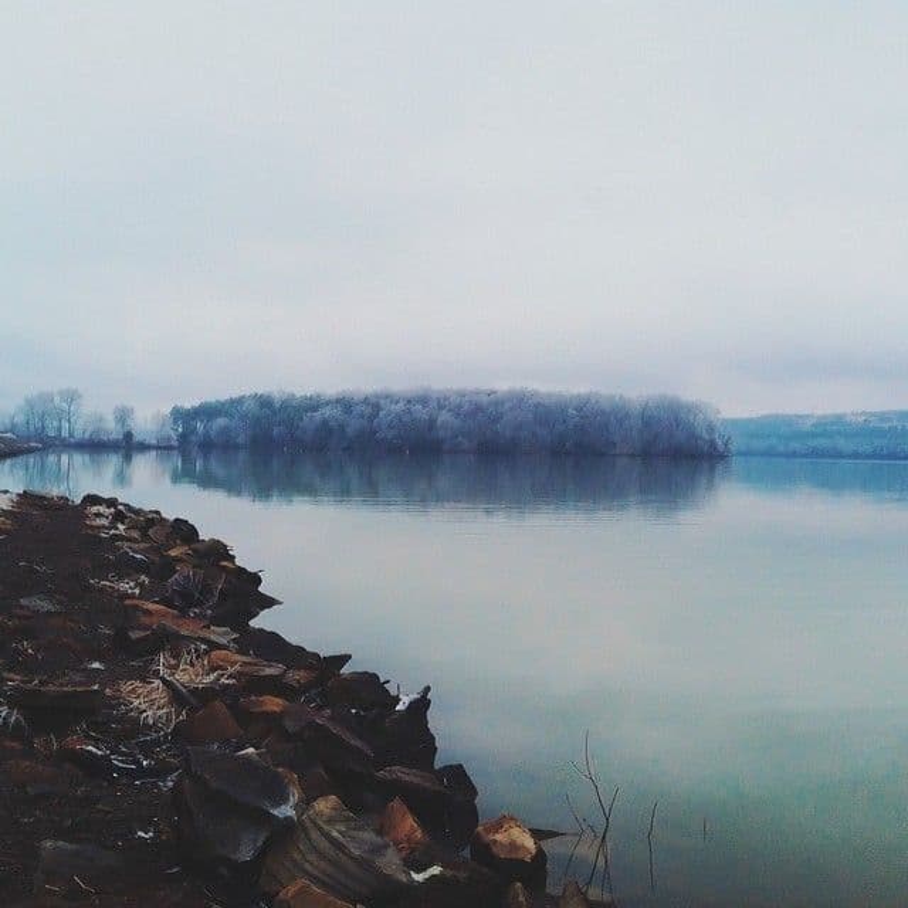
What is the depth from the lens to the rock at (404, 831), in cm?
521.5
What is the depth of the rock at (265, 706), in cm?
671.9
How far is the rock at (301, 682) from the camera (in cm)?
815.6
